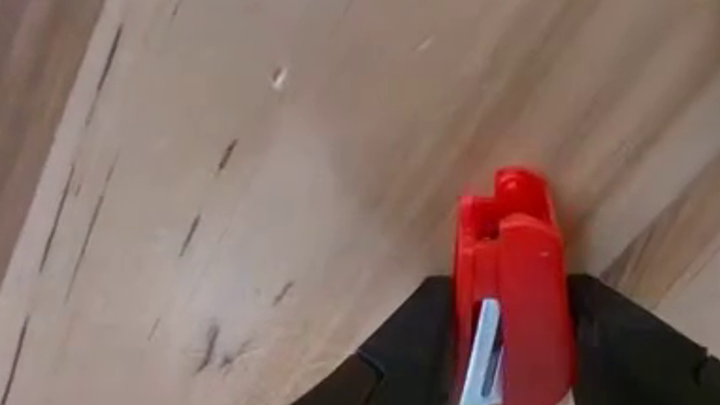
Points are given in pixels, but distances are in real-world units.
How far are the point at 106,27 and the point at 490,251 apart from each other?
0.062m

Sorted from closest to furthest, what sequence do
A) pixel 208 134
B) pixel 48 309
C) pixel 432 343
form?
pixel 432 343 → pixel 208 134 → pixel 48 309

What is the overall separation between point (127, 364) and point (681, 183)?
0.106 metres

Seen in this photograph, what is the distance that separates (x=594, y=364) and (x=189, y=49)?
72 mm

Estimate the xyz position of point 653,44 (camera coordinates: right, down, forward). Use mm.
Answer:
(41, -22, 81)

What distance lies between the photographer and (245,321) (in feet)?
0.379

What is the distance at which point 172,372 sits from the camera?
124 millimetres

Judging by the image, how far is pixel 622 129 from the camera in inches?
3.46

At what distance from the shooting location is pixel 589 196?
9.4 centimetres

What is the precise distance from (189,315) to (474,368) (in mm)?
54

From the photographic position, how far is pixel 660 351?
0.231 feet

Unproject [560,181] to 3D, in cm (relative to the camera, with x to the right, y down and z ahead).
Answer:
(3.2, -0.3, 9.4)

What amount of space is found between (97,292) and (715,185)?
0.352 feet

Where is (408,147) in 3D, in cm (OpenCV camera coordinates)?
(0.8, -0.8, 9.4)

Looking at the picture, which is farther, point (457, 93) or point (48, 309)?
point (48, 309)

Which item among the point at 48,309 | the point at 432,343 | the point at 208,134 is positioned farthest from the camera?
the point at 48,309

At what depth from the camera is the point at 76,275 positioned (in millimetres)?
114

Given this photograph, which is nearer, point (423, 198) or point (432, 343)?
point (432, 343)

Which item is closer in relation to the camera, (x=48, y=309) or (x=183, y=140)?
(x=183, y=140)

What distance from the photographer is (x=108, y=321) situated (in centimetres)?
11.9

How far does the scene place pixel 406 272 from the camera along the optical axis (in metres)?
0.106

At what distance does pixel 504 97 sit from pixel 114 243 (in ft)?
0.228

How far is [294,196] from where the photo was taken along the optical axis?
0.101 meters
